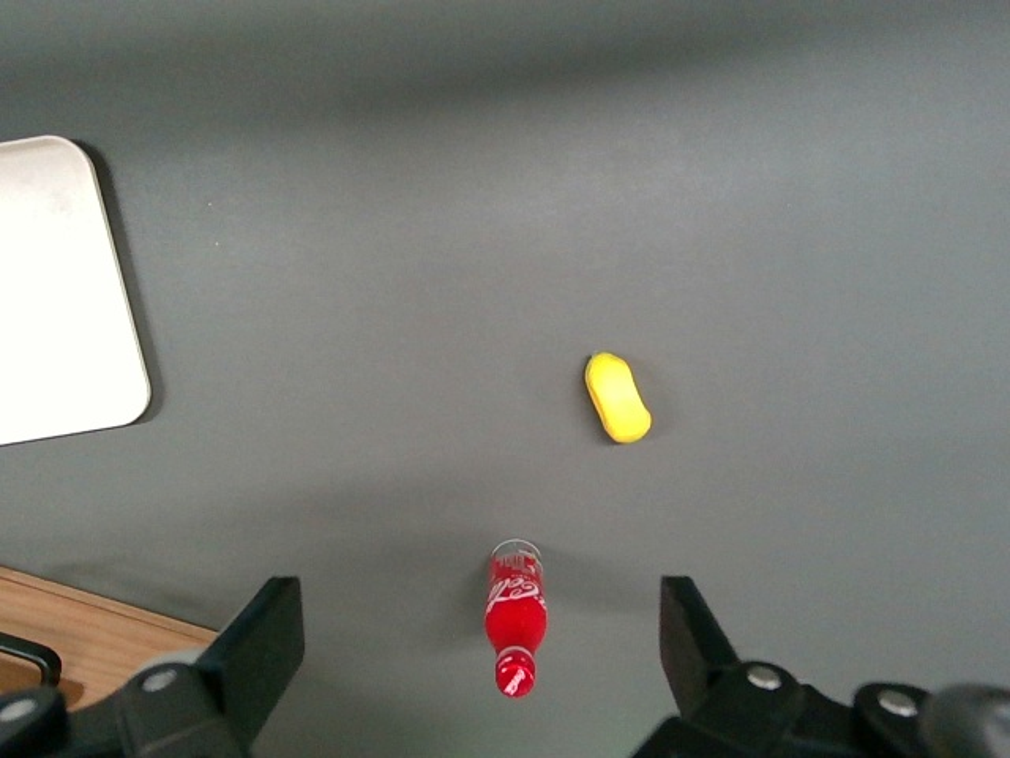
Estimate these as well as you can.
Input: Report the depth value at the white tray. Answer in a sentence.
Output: The camera sees the white tray at a depth of 0.572 meters.
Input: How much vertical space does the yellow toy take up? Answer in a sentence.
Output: In this pose, the height of the yellow toy is 0.048 meters.
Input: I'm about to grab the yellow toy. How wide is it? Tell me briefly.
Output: In reality, the yellow toy is 0.039 meters wide.
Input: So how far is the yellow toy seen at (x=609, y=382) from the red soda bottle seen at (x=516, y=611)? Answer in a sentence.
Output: The real-world distance between the yellow toy seen at (x=609, y=382) and the red soda bottle seen at (x=516, y=611) is approximately 0.208 meters.
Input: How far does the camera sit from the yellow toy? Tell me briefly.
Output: The scene depth at the yellow toy is 0.538 meters.
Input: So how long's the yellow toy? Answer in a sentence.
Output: The maximum extent of the yellow toy is roughly 0.087 meters.
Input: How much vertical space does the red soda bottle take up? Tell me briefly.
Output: The red soda bottle rises 0.183 meters from the table.
